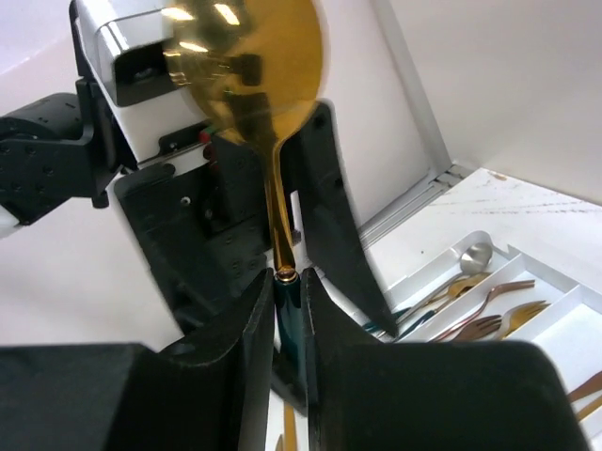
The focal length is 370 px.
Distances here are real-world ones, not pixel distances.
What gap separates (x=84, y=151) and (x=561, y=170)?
60.0 centimetres

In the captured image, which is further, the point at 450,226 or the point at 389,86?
the point at 389,86

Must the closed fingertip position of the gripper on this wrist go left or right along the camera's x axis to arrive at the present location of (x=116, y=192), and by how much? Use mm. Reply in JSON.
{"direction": "left", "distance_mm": 66}

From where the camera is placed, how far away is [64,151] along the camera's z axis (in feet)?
0.687

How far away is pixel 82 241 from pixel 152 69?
24.41 inches

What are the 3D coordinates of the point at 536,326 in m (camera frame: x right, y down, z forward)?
(0.263, 0.111, 0.413)

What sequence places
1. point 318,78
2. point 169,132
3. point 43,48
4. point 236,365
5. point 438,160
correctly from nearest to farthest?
point 236,365, point 318,78, point 169,132, point 43,48, point 438,160

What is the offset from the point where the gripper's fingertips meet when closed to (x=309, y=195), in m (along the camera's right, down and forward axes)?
(0.009, -0.035, 0.035)

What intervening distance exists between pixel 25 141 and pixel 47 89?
444 mm

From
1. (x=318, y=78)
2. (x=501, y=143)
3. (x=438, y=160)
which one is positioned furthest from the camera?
(x=438, y=160)

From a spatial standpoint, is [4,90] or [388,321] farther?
[4,90]

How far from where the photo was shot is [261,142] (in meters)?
0.117

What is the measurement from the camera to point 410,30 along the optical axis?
0.627 metres

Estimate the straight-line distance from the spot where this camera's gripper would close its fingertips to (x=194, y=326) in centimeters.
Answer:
6.7

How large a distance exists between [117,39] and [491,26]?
1.671ft

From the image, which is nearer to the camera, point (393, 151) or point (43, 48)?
point (43, 48)

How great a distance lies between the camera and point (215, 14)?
3.84 inches

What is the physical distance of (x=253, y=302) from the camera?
0.344 feet

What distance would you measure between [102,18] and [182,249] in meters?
0.090

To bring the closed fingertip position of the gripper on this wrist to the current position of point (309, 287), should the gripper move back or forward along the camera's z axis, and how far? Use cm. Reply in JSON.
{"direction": "back", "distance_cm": 3.1}

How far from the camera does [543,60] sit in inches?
17.47

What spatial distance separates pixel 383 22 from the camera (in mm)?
684

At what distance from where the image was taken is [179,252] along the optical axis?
0.531 ft

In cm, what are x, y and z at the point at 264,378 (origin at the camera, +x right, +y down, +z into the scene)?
(-1.1, 4.2, 10.3)

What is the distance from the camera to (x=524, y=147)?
575 millimetres

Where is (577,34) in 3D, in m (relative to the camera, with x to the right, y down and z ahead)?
(0.290, -0.205, 0.389)
